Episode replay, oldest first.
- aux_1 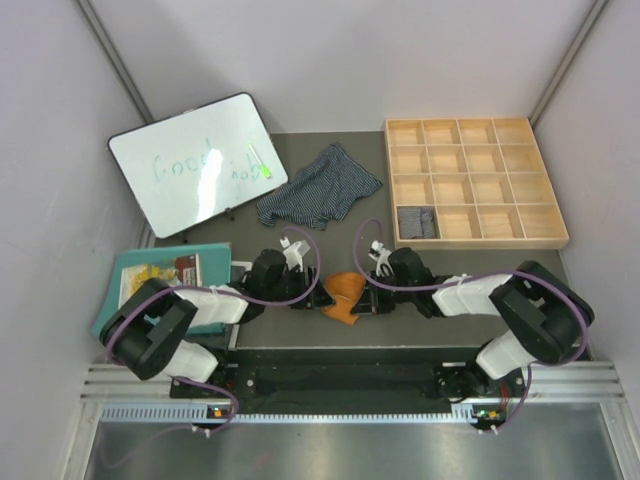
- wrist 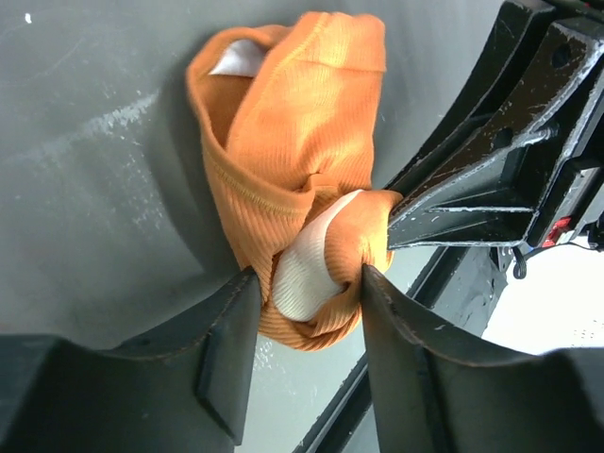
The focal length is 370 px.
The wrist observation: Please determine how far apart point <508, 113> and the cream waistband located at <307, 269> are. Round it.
10 centimetres
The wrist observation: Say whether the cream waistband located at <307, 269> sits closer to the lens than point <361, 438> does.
yes
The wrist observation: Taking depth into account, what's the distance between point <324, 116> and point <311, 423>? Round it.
16 centimetres
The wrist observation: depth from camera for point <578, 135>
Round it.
14 centimetres
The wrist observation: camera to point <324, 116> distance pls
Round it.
15 centimetres
